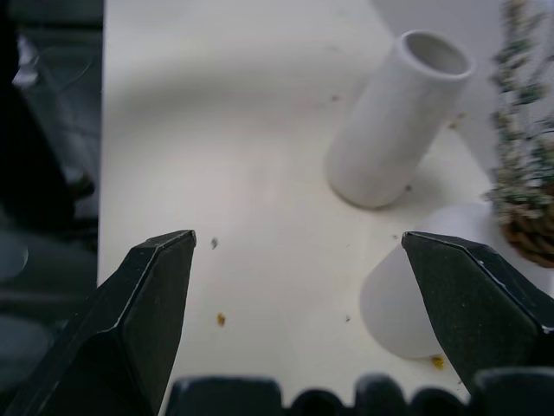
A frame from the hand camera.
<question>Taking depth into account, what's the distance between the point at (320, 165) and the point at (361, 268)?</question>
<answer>About 11.3 centimetres</answer>
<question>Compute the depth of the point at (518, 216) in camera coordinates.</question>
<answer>About 14.1 centimetres</answer>
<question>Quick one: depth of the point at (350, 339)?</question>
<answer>About 26.2 centimetres</answer>
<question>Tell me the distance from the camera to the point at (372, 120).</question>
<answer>About 26.6 centimetres</answer>
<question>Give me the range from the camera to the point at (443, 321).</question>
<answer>About 8.4 centimetres</answer>
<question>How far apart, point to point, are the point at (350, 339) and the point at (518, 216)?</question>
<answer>About 16.1 centimetres</answer>
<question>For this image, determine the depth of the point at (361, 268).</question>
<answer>About 29.7 centimetres</answer>
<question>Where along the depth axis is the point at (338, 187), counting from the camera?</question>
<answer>About 32.3 centimetres</answer>
